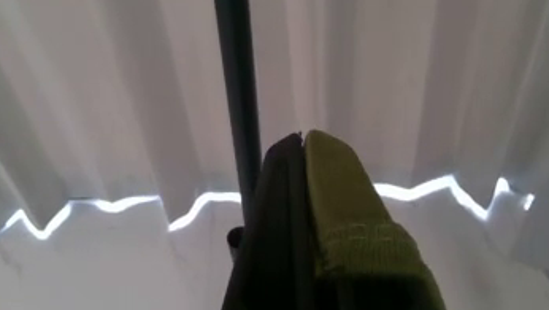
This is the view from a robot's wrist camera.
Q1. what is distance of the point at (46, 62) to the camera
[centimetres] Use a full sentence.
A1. The z-distance from the camera to the point at (46, 62) is 112.8 centimetres.

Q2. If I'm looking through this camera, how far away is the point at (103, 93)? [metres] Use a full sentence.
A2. The point at (103, 93) appears at a camera distance of 1.190 metres.

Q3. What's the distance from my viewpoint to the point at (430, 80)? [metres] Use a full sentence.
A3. The point at (430, 80) sits 1.170 metres from the camera.

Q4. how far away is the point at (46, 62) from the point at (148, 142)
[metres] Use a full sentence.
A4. The point at (148, 142) and the point at (46, 62) sit about 0.286 metres from each other.

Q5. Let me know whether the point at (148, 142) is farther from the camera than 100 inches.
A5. no

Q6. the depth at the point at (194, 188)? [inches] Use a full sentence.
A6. The distance from the camera to the point at (194, 188) is 55.5 inches.

